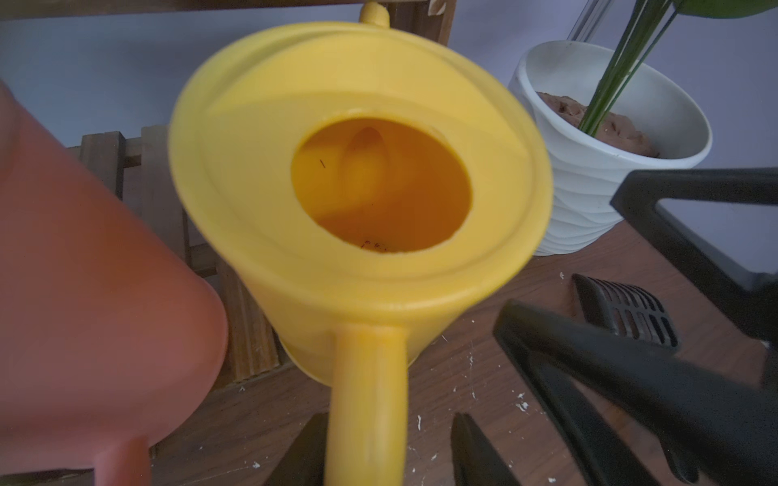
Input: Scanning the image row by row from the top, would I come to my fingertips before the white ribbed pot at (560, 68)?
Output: no
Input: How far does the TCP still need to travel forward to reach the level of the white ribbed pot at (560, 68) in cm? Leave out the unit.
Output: 32.8
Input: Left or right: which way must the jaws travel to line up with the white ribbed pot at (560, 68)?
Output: right
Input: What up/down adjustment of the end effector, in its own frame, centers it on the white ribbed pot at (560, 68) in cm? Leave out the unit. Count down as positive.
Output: -12.6
